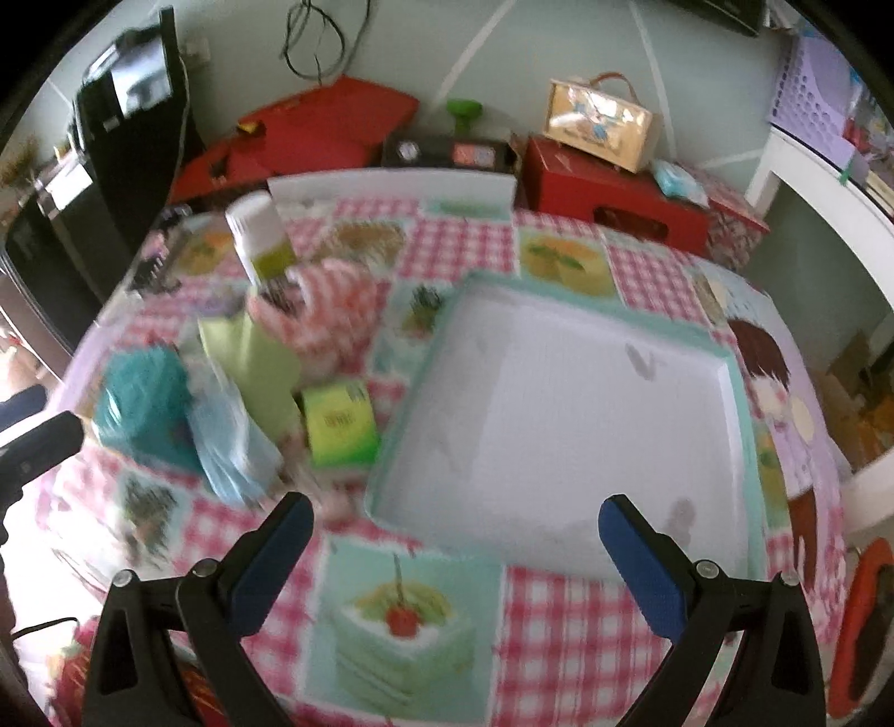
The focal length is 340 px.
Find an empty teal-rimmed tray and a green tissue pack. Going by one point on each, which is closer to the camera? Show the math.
Empty teal-rimmed tray: pixel (559, 402), depth ≈ 25.7 cm
Green tissue pack: pixel (341, 424), depth ≈ 21.4 cm
Comparison: 21.4 < 25.7
Closer: green tissue pack
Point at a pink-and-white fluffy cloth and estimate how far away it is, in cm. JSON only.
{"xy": [329, 302], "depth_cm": 23.8}
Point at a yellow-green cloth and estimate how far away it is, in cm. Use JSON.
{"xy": [257, 358], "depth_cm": 20.5}
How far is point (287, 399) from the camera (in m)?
0.22
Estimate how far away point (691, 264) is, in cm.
38.6
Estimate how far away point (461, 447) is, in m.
0.24
